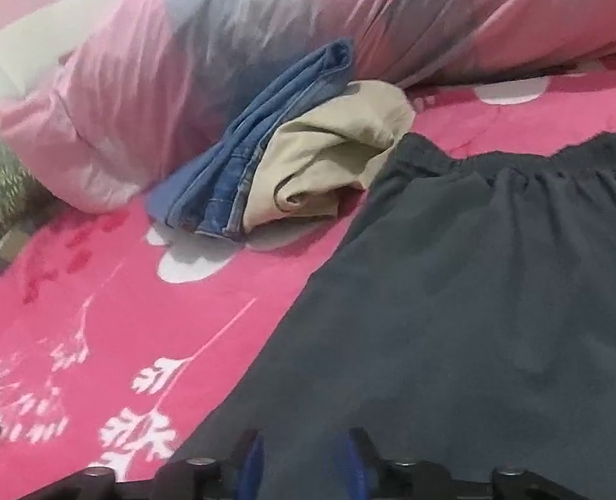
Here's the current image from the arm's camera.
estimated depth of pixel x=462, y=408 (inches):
8
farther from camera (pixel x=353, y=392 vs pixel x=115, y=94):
pixel x=115, y=94
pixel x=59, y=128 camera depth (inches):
22
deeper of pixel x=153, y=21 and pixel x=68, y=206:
pixel x=68, y=206
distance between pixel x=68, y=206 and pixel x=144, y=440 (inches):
22
